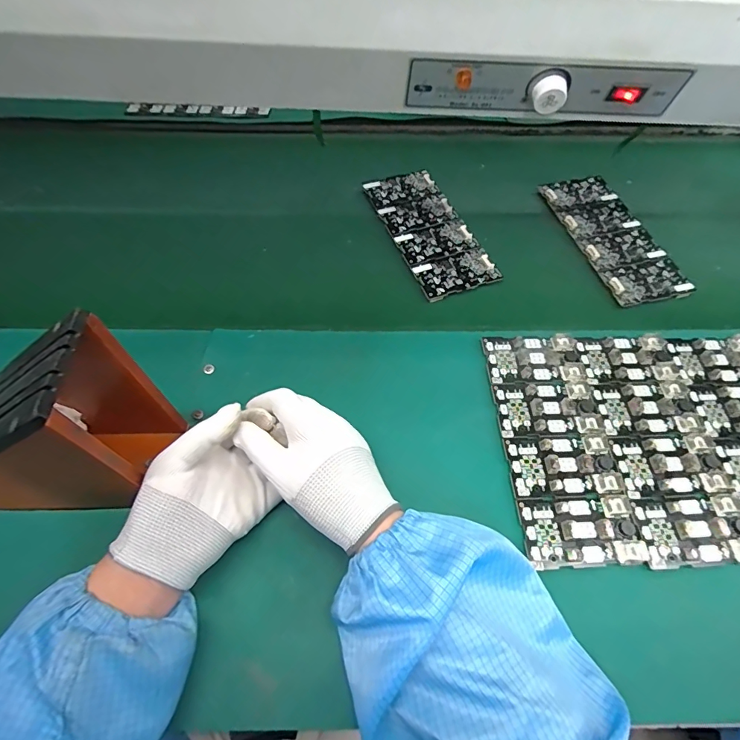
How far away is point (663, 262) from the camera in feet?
1.789

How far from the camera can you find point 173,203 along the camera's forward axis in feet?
2.029

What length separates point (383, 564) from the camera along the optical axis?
288 mm

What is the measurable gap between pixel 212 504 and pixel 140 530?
5.0 cm

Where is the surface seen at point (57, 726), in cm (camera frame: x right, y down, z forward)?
(-19.3, 22.0, 27.2)

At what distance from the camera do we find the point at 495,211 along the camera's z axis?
60.2cm

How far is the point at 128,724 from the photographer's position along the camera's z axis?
0.279 m

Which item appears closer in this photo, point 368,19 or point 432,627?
point 432,627

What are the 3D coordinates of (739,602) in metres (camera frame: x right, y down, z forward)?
(0.292, 0.184, 0.346)

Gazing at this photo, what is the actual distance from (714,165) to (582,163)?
8.27 inches

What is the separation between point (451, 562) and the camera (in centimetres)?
28.0

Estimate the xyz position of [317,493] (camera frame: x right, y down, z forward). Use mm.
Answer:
(-37, 88, 313)

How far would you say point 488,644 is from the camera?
0.281 m

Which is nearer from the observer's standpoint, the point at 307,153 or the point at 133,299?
the point at 307,153

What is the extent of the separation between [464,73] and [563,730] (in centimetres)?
48.9

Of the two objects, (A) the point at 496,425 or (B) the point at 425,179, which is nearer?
(A) the point at 496,425

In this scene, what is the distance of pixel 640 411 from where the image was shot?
423mm

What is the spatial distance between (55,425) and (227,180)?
502mm

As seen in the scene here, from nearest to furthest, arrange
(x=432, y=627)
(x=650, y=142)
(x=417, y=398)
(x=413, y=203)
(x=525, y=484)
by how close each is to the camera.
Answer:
(x=432, y=627)
(x=525, y=484)
(x=417, y=398)
(x=413, y=203)
(x=650, y=142)

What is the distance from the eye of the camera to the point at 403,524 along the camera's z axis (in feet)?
0.997

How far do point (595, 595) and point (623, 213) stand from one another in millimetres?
488

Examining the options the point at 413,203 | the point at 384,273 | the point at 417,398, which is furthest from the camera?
the point at 413,203

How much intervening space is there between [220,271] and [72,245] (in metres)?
0.209
